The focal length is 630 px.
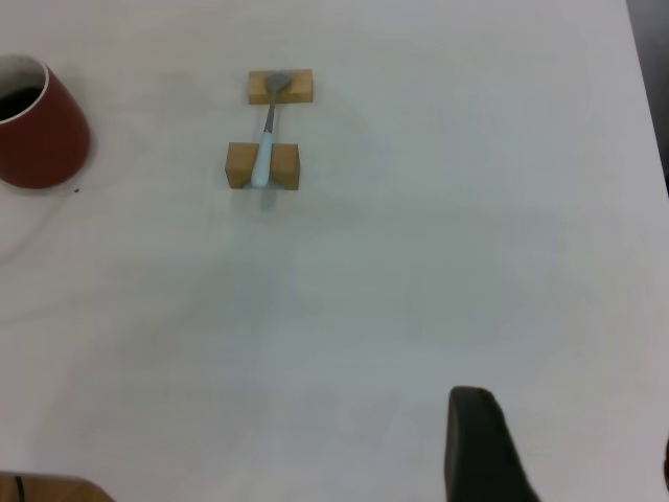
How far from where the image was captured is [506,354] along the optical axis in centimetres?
49.1

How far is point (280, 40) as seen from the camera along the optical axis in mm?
668

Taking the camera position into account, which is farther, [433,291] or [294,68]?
[294,68]

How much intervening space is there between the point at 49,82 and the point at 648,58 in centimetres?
71.4

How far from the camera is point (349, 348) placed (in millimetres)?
496

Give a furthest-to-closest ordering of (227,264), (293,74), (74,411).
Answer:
(293,74) > (227,264) > (74,411)

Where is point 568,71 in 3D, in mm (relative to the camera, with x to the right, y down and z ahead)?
(236, -183, 635)

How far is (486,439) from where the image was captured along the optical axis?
0.102m

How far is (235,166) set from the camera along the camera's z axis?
552 millimetres

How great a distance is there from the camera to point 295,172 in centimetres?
54.9

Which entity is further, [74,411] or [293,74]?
[293,74]

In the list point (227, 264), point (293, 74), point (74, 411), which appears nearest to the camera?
point (74, 411)

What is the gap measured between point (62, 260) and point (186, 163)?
13.9cm

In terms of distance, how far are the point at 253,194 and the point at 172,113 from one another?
0.420 feet

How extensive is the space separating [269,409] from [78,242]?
22.6cm

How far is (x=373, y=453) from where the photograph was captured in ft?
1.499

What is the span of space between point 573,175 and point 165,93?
39.6 centimetres

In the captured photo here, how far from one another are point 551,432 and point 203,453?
251 millimetres

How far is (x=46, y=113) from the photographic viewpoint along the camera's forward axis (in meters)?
0.529

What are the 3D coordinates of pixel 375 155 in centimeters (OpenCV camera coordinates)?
(4.3, -9.4, 59.1)

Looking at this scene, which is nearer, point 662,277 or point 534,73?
point 662,277

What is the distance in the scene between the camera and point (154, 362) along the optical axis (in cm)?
49.5

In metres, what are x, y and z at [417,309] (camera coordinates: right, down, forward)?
(0.071, 0.043, 0.512)
